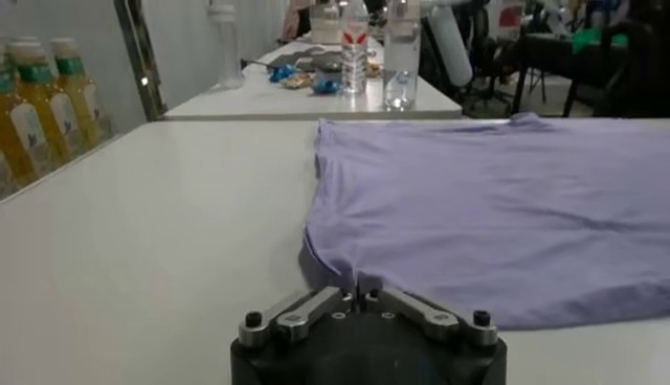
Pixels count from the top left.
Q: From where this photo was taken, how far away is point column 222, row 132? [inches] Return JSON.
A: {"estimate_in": 21.9}
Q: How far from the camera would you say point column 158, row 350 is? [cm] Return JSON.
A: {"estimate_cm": 20.1}
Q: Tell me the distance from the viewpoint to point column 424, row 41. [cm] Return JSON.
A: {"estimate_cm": 233.7}
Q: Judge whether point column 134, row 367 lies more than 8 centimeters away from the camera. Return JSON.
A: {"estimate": true}
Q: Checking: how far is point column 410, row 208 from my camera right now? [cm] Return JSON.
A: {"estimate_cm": 33.3}
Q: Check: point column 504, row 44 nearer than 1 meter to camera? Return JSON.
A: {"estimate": false}
